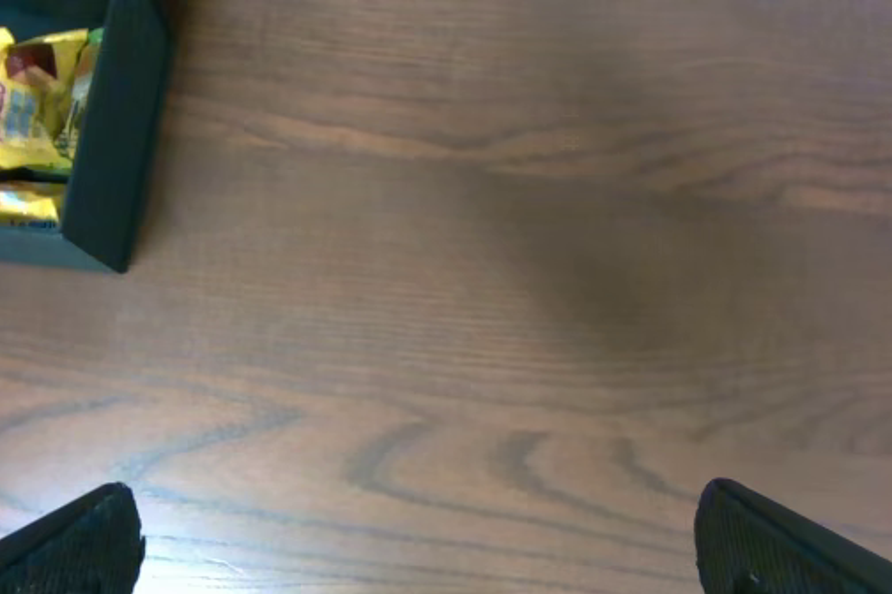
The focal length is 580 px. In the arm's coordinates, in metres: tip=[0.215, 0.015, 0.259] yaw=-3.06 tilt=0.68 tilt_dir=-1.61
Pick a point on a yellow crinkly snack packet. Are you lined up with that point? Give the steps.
Yellow crinkly snack packet: at (30, 94)
Going straight down, the gripper lands at: (369, 477)
Offset right in the picture ≈ -0.215 m
Offset up in the picture ≈ 0.228 m
Picture right, in the arm's axes = (cos(yaw), sin(yaw)) = (cos(-3.06), sin(-3.06)) = (-0.997, -0.082)
Picture up, in the arm's axes = (-sin(yaw), cos(yaw)) = (0.082, -0.997)
Move = offset right × picture right + offset up × picture up = -0.215 × (-0.997, -0.082) + 0.228 × (0.082, -0.997) = (0.233, -0.210) m
Target = tip + move = (0.215, 0.015) + (0.233, -0.210) = (0.448, -0.195) m
Length of the move = √(0.233² + (-0.210)²) = 0.314 m
Lined up (within 0.02 m)? 0.314 ≥ 0.02, so no
